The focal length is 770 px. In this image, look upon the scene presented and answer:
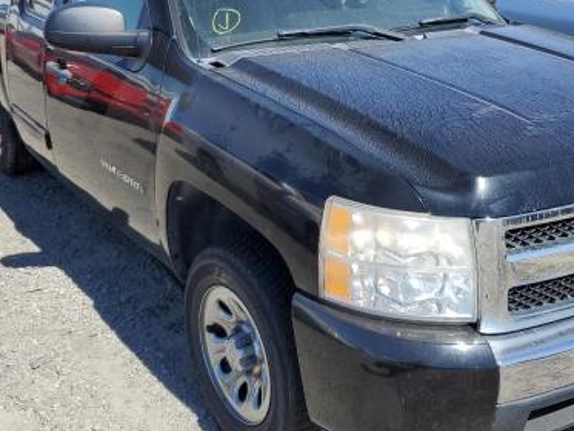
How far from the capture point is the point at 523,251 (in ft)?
6.69

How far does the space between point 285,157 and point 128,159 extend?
3.78 feet

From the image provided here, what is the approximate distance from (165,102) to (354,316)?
48.1 inches

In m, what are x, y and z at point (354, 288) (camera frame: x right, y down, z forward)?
(0.18, 0.20, 2.08)

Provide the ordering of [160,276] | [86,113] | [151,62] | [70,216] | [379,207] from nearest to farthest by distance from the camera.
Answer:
1. [379,207]
2. [151,62]
3. [86,113]
4. [160,276]
5. [70,216]

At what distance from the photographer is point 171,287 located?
4.10 metres

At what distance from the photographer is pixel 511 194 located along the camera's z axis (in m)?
1.99

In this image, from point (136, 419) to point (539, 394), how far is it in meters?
1.63

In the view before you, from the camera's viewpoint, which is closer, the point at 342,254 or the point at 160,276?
the point at 342,254

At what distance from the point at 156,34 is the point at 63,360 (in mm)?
1482

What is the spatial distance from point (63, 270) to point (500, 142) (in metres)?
2.90

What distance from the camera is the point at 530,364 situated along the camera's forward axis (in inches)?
79.7

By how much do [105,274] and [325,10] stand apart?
6.40 ft

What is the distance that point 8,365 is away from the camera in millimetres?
3455

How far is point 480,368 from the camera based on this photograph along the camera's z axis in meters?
1.99

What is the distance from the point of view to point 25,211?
5190 millimetres

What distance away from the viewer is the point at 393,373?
202 centimetres

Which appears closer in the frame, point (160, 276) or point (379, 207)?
point (379, 207)

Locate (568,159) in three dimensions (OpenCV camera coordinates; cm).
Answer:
(78, -15, 209)

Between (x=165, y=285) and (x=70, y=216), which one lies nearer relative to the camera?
(x=165, y=285)

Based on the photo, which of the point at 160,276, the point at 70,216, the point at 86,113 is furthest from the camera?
the point at 70,216

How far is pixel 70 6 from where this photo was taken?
3.02 meters

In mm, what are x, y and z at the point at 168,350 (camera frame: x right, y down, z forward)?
(-521, 593, 3527)
